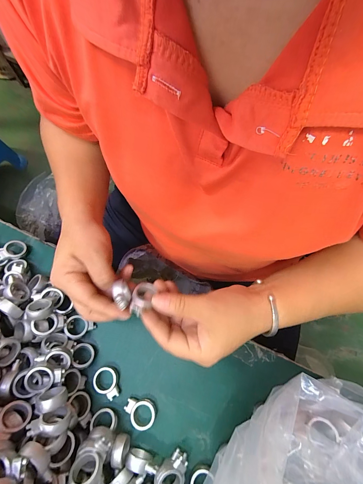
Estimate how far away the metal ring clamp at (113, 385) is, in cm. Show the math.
Edges: (109, 366), (109, 400)
Physical size: about 3.8 cm
Size in pixels = 400 - 366 = 34 px
Focal length: about 230 px
Depth = focal length * physical size / size in pixels = 230 * 3.8 / 34 = 25.7 cm
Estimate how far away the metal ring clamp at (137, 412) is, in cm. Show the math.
Edges: (140, 399), (140, 431)
Physical size: about 3.5 cm
Size in pixels = 431 - 399 = 32 px
Depth = focal length * physical size / size in pixels = 230 * 3.5 / 32 = 25.2 cm
